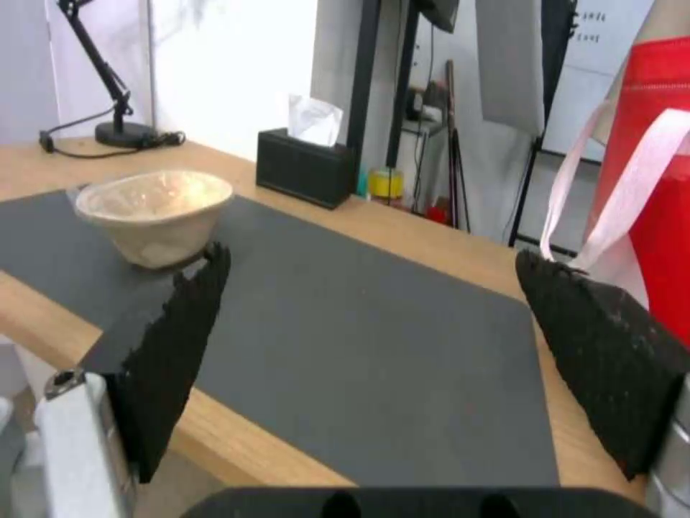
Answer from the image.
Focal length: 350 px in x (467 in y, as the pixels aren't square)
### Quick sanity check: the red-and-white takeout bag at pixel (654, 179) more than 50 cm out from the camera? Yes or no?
no

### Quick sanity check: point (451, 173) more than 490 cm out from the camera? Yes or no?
no

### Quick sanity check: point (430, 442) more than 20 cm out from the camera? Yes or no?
yes

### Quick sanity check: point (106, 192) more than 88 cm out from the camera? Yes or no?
no

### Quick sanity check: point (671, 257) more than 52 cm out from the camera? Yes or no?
no

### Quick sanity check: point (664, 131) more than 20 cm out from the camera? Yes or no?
yes

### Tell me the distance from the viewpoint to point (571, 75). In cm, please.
244.5

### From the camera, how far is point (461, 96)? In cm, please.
292.9

